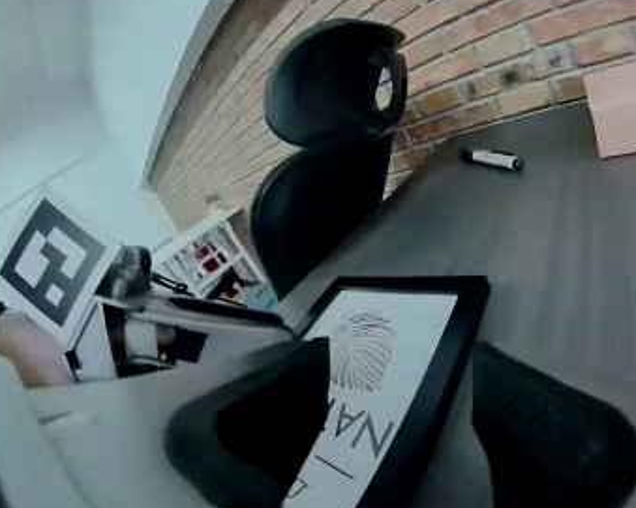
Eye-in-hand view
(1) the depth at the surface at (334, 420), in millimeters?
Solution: 158
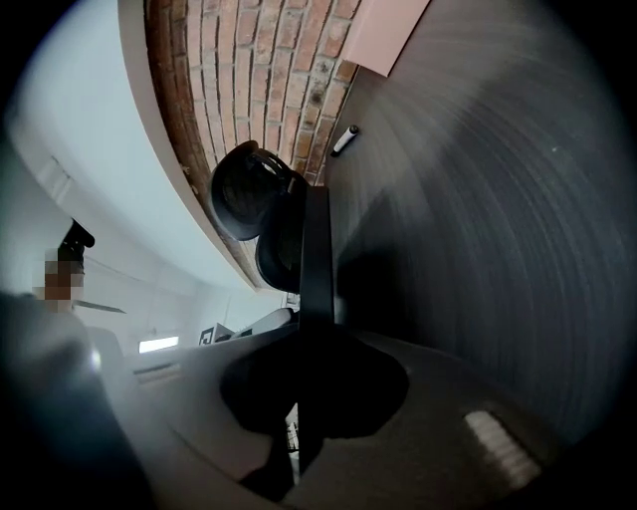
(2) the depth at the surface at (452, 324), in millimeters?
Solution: 51
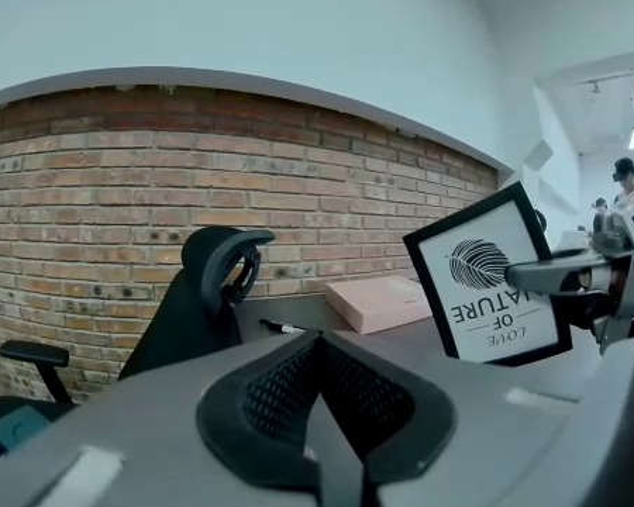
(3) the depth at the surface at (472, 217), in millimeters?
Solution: 207
